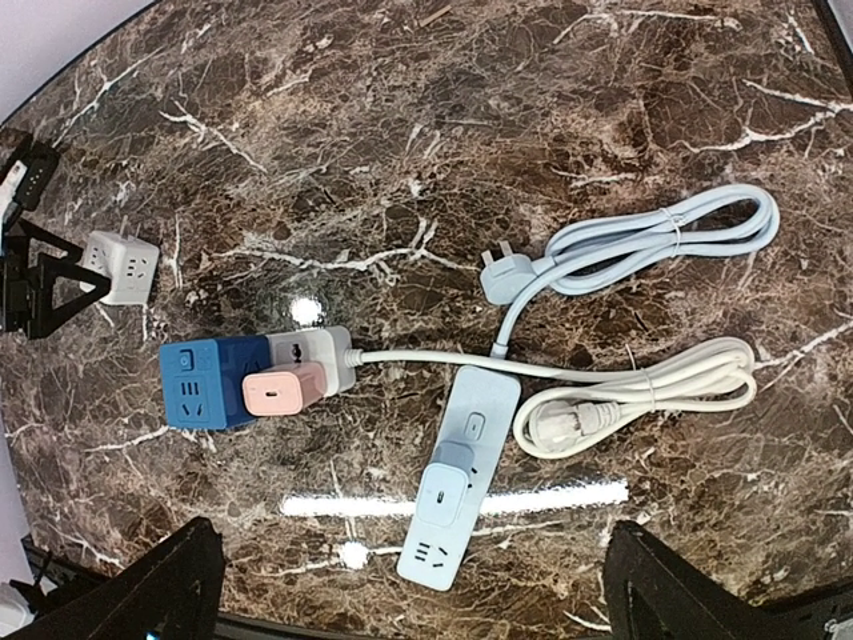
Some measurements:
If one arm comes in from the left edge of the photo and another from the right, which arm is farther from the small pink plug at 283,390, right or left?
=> right
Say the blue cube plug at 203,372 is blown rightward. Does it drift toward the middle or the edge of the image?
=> the middle
